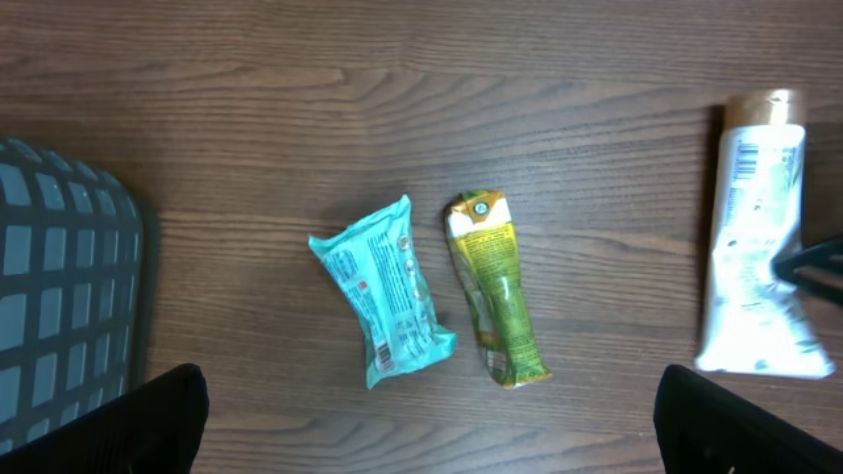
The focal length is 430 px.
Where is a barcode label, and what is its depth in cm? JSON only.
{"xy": [747, 149], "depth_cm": 31.1}
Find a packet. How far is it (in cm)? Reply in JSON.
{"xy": [366, 257], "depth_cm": 31.6}
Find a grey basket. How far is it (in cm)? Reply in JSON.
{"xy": [71, 219], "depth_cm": 23.7}
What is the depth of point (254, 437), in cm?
34.8
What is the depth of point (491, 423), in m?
0.345
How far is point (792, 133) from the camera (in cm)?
30.7
